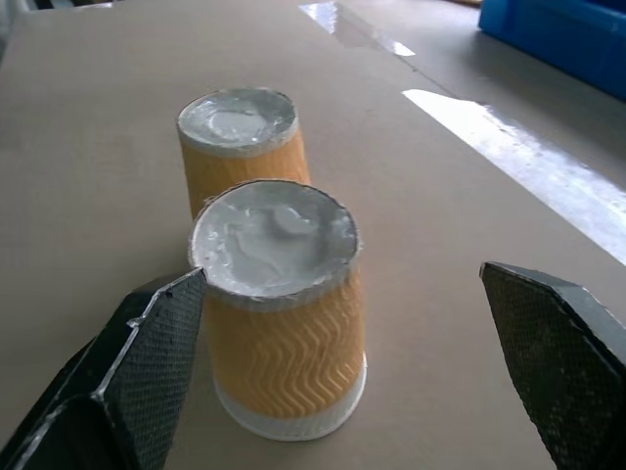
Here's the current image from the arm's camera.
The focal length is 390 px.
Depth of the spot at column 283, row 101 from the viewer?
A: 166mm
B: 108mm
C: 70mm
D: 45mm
A: 166mm

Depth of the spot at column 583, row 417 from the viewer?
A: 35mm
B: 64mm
B: 64mm

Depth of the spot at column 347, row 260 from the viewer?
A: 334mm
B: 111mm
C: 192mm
B: 111mm

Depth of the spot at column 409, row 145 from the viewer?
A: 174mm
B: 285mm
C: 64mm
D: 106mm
B: 285mm

